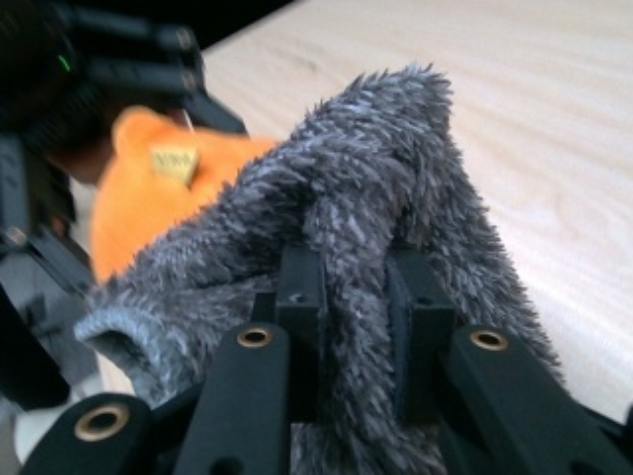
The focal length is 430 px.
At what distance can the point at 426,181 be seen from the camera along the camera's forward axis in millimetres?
94

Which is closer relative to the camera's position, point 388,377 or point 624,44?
point 388,377

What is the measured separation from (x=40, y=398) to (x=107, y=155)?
417mm

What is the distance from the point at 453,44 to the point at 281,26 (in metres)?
0.251

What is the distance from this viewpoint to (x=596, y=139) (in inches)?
9.70

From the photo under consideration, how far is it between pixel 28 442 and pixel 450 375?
376mm

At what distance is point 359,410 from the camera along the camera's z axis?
0.256 ft

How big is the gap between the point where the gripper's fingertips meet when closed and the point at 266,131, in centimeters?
27.4

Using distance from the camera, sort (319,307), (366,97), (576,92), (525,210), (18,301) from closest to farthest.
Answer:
(319,307) < (366,97) < (525,210) < (576,92) < (18,301)

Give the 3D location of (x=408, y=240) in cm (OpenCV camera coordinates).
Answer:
(2.1, 0.1, 9.7)

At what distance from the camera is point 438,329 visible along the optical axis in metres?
0.073

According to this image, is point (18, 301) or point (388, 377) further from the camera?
point (18, 301)

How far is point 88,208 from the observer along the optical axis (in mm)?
358

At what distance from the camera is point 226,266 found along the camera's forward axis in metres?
0.092

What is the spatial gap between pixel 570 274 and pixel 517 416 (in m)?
0.168

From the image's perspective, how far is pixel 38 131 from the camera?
0.573ft

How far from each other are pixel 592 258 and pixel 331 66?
298mm

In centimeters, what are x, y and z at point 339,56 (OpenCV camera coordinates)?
(2.2, -17.8, 42.3)

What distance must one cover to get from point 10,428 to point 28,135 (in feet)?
0.930

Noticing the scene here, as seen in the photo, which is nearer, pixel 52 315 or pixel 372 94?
pixel 372 94

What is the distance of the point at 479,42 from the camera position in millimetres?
361

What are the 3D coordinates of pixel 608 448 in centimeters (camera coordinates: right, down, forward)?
(3.2, 2.3, 4.7)

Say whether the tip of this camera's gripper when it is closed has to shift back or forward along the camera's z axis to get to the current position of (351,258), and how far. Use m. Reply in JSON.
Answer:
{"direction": "back", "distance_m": 0.027}

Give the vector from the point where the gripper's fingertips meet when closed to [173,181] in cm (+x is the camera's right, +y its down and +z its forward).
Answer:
(-4.7, -2.3, 1.0)

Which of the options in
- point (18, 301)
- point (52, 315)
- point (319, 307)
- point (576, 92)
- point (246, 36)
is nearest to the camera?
point (319, 307)

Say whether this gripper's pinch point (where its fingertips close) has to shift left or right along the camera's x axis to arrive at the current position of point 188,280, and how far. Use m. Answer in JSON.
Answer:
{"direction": "left", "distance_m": 0.033}

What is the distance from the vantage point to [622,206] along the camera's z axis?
21.1cm
